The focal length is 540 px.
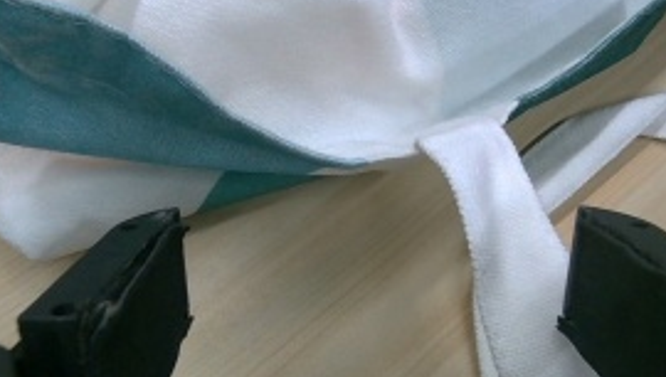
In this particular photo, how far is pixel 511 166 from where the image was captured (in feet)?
0.38

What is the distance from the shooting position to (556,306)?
0.313 feet

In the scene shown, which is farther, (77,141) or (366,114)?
(366,114)

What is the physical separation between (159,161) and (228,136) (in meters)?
0.02

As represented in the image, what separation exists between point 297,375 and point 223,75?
0.09 m

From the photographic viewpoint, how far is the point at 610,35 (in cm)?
17.8

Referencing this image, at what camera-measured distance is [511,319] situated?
9.4cm

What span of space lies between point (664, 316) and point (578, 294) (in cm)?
1.9

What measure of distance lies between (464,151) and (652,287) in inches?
2.09

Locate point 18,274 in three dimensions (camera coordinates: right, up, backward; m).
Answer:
(-0.097, -0.027, -0.165)

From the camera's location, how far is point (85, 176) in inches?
5.99

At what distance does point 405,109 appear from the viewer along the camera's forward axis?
0.17m

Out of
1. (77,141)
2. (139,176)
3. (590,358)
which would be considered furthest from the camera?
(139,176)

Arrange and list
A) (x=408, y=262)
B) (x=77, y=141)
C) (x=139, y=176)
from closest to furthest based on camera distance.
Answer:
(x=77, y=141) < (x=139, y=176) < (x=408, y=262)

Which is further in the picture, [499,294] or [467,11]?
[467,11]

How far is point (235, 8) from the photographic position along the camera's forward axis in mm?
146

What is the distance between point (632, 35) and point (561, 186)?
5.5 centimetres

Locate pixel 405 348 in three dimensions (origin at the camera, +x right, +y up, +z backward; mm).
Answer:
(22, -49, -163)

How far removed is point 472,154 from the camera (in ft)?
0.39

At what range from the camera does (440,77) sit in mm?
166

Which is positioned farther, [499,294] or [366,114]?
[366,114]

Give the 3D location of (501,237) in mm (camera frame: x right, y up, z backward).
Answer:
(31, -9, -99)

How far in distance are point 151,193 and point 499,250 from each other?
10.2cm
